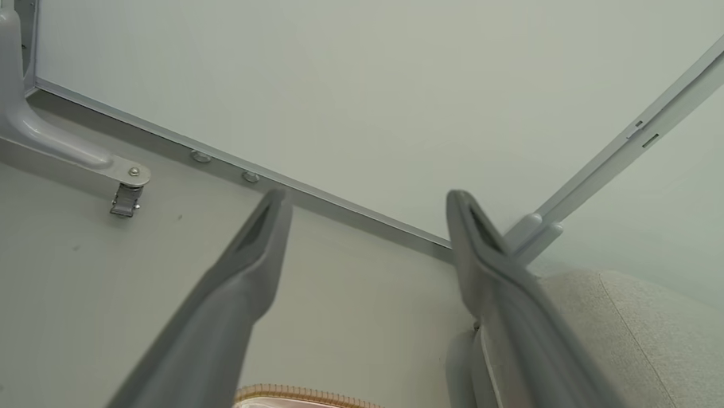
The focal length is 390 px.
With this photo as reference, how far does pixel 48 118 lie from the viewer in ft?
2.330

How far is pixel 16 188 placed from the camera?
58.9 centimetres

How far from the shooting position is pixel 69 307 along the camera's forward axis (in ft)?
1.676

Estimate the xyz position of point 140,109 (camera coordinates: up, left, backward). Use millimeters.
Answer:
(174, 405, -694)

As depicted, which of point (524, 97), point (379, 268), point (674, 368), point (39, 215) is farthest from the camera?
point (379, 268)

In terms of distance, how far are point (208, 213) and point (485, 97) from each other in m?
0.566

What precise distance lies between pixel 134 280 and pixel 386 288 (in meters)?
0.488

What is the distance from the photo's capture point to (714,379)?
1.533 ft

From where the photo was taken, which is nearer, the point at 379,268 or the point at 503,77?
the point at 503,77

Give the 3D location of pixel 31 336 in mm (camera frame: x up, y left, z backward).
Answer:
(-169, 421, -466)

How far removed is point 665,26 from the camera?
61.6cm

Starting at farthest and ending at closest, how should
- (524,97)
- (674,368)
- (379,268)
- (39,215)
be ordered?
(379,268)
(524,97)
(39,215)
(674,368)

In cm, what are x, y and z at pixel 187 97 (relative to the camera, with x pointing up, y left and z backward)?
(19.1, 31.1, -68.2)

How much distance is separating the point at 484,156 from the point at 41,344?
2.534 ft

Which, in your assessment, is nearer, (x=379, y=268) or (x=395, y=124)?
(x=395, y=124)

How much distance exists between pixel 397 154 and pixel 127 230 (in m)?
0.504

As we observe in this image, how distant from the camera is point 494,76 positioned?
669 mm

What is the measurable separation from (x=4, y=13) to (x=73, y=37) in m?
0.161

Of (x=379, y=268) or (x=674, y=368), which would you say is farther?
(x=379, y=268)

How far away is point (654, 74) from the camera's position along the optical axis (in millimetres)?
669

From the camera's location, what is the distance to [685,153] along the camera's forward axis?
774mm

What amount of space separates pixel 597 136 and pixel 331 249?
584 mm

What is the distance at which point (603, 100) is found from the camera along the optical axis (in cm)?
70.0
